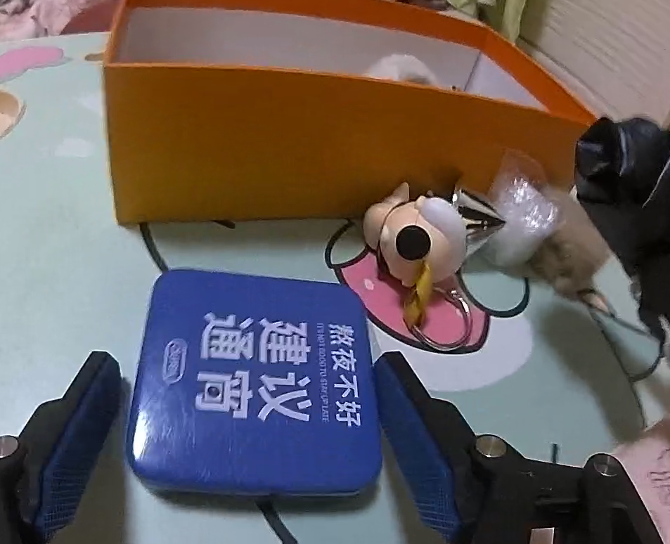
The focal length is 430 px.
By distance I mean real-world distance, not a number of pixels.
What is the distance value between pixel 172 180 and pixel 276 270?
0.050m

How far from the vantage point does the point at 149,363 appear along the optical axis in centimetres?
10.0

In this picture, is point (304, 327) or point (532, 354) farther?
point (532, 354)

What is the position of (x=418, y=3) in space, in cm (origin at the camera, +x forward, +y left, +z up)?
(108.8, -28.4, 77.1)

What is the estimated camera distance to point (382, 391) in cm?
11.2

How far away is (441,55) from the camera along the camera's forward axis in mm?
256

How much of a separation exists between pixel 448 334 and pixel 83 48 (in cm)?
29.0

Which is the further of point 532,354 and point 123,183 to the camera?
point 532,354

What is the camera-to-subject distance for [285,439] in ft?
0.323

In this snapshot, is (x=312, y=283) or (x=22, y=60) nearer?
(x=312, y=283)

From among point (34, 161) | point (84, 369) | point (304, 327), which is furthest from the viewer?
point (34, 161)

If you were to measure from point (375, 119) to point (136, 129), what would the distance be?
8.2 centimetres

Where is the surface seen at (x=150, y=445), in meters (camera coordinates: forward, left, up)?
(0.088, 0.041, -0.041)

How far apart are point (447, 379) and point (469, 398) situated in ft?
0.037

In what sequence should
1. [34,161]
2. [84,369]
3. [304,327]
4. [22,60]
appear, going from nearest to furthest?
[84,369]
[304,327]
[34,161]
[22,60]

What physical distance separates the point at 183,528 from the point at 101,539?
22 mm

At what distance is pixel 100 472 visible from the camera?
0.096 metres

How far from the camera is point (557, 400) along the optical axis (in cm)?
15.6

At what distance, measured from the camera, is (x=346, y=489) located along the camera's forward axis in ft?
0.320

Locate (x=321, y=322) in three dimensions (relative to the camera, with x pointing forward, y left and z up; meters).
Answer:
(0.123, 0.004, -0.014)

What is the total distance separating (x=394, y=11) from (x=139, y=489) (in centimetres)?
26.5

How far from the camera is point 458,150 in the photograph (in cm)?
16.8

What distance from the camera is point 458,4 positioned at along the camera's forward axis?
948 mm
